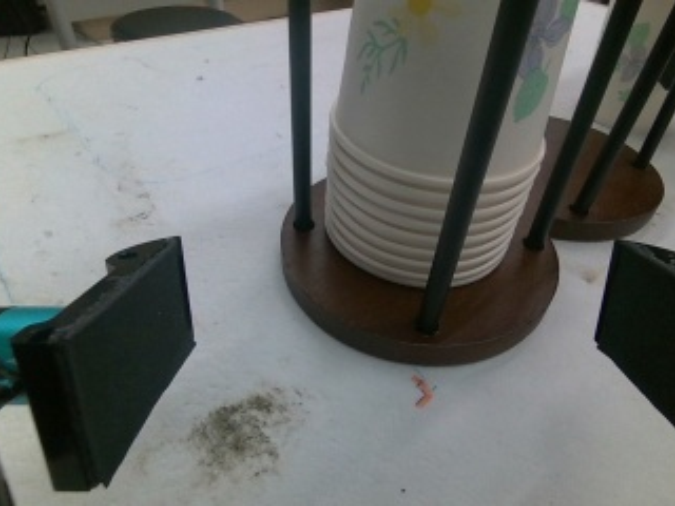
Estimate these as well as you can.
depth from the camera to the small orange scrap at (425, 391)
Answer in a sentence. The small orange scrap at (425, 391) has a depth from the camera of 0.142 meters.
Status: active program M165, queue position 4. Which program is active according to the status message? M165
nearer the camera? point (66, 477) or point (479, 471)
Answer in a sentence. For point (66, 477) versus point (479, 471), closer to the camera is point (66, 477).
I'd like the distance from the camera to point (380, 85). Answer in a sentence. In this image, the depth of point (380, 85) is roughly 0.126 meters.
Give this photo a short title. Paper cups in a holder
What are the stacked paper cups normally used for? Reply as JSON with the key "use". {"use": "holding drinks"}
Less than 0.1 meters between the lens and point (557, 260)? No.
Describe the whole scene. A stack of white paper cups with a floral print stands upside down in a holder with a round brown base and black rods, with a similar holder behind it. They are on a scuffed white surface with a dark smudge and a small orange mark or scrap near the front. Two black gripper fingers come in from the left and right.
